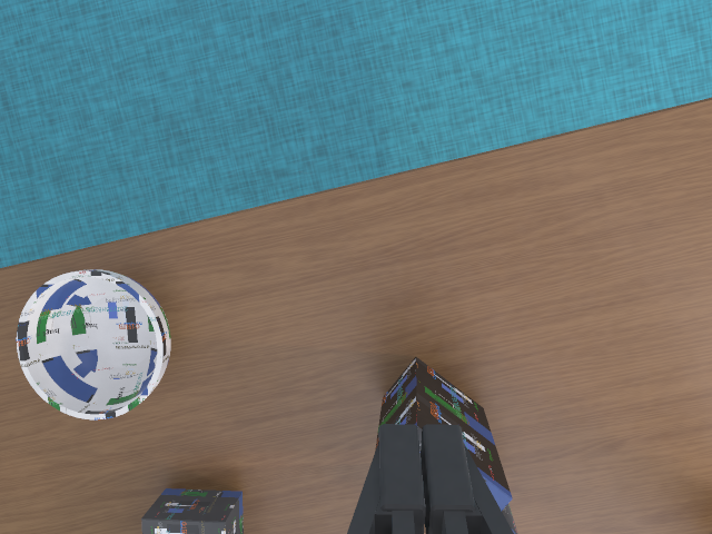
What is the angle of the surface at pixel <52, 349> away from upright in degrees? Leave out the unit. 26
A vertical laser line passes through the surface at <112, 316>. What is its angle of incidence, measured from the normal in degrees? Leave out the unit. 0
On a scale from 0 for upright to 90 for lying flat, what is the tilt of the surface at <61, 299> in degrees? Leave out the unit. 26
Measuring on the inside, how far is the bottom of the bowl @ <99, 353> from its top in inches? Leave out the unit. 2
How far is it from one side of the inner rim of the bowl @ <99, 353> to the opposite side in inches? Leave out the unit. 5
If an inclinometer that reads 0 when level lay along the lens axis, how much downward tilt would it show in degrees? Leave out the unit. 81
